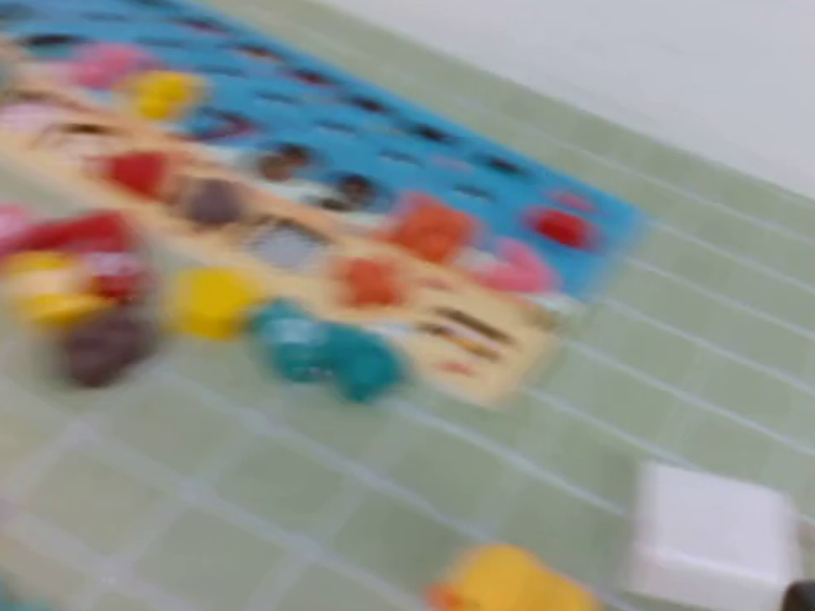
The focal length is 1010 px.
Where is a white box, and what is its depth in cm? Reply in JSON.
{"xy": [715, 540], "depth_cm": 33.8}
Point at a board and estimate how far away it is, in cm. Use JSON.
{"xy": [590, 224], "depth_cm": 48.6}
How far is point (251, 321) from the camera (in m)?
0.397
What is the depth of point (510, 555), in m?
0.305
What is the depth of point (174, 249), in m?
0.421
